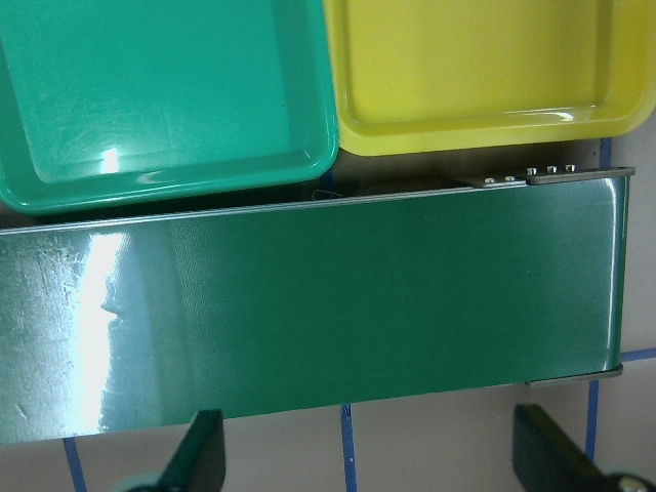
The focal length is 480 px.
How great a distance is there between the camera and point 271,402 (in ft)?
1.134

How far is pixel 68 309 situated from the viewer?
1.044ft

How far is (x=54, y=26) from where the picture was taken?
1.105 feet

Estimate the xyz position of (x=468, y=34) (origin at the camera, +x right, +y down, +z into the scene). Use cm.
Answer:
(10.6, -16.2, 36.4)

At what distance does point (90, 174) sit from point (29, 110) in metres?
0.062

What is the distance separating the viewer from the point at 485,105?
37.7 cm

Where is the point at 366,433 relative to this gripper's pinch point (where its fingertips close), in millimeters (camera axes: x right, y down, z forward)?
(22, 114, 278)

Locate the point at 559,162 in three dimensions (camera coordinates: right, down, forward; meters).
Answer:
(0.190, -0.070, 0.396)

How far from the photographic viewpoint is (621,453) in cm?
47.1

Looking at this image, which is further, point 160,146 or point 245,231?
point 160,146

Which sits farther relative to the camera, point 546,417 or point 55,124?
point 55,124

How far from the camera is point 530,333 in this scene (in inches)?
13.88

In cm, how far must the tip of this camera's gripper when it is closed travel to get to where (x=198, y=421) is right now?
5.5

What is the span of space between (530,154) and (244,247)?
9.69 inches

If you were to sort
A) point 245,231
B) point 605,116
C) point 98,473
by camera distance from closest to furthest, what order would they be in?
point 245,231, point 605,116, point 98,473

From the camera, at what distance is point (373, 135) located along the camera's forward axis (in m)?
0.352

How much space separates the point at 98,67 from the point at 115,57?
1.4cm

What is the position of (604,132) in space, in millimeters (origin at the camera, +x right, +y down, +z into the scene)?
(210, -87, 364)

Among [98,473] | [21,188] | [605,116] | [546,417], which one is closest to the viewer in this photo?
[546,417]

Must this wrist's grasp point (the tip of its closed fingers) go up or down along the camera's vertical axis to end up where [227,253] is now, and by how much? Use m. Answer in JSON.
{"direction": "up", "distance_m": 0.053}

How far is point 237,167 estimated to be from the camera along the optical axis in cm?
35.8

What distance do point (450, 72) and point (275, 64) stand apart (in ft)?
0.442

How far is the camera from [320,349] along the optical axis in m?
0.341

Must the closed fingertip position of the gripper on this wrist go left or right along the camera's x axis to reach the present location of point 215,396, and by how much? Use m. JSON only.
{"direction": "left", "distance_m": 0.093}

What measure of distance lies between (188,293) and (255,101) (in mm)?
150

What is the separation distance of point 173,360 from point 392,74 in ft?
0.870

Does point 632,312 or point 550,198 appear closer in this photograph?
point 550,198
